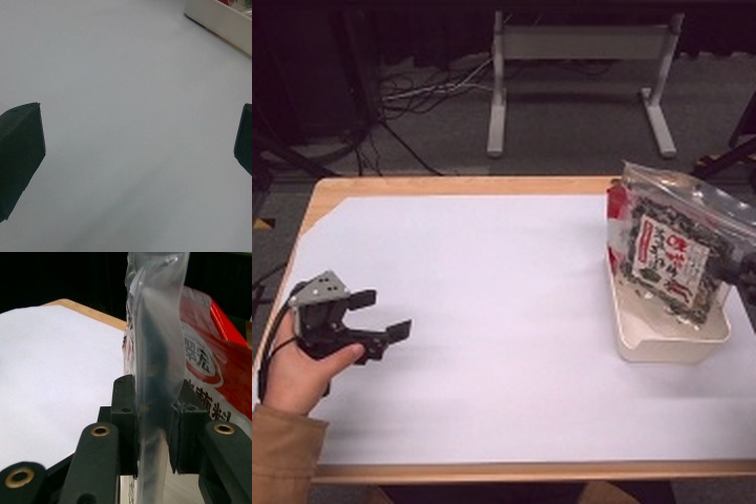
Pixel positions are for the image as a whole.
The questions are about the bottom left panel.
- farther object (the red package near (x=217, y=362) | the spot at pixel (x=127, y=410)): the red package near (x=217, y=362)
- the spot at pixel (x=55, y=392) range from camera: 39.9cm
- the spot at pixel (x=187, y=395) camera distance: 8.8cm
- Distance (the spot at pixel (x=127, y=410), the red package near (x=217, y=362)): 12.9cm
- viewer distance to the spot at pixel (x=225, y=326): 14.6cm
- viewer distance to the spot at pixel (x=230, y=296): 190.8cm
